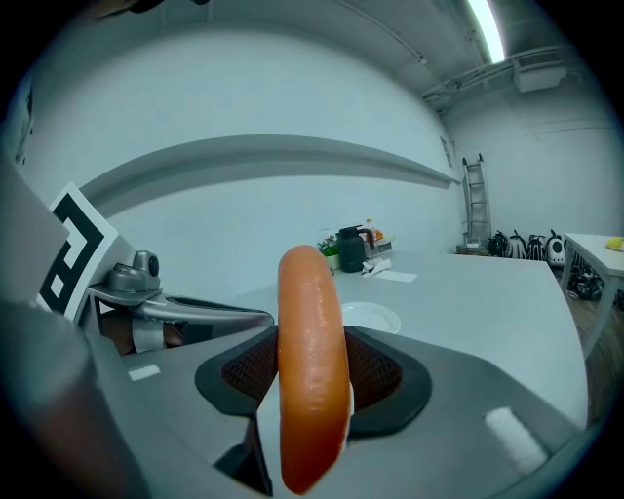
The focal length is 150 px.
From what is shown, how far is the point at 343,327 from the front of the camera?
0.10 m

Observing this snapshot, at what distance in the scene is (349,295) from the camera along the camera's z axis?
0.48 meters

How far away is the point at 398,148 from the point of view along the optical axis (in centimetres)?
100.4

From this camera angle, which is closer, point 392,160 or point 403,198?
point 392,160

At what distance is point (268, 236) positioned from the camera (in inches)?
29.42

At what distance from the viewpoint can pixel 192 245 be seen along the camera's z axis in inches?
23.20

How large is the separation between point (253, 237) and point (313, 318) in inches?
27.55

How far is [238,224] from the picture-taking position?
680 mm

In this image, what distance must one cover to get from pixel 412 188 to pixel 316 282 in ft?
5.88

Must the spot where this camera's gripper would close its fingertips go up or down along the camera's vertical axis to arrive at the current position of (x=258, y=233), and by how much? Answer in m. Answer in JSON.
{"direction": "up", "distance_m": 0.138}

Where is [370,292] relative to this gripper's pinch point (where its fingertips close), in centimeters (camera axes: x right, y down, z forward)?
(20.1, 9.2, 36.3)

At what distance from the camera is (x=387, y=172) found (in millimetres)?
1159

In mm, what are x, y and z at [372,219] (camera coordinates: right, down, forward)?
(462, -232, 1073)

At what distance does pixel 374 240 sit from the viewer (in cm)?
70.2

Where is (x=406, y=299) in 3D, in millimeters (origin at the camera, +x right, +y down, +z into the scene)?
(269, 144, 372)

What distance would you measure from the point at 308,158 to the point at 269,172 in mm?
275

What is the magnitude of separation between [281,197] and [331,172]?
39.4cm

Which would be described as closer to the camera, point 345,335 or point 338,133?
point 345,335

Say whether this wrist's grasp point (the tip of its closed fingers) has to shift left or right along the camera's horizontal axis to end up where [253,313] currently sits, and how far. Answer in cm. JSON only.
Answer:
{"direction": "left", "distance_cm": 4.2}

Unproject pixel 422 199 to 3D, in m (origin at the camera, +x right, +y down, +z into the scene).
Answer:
(1.296, -0.599, 1.453)

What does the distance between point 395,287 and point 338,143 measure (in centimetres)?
83.7

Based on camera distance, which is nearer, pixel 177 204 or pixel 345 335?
pixel 345 335

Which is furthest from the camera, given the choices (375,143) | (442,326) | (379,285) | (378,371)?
(375,143)

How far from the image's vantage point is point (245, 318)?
0.10m

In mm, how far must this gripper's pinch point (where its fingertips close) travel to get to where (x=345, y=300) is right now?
386

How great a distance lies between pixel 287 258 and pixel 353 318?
1.010 feet

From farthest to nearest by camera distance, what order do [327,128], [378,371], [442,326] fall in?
[327,128], [442,326], [378,371]
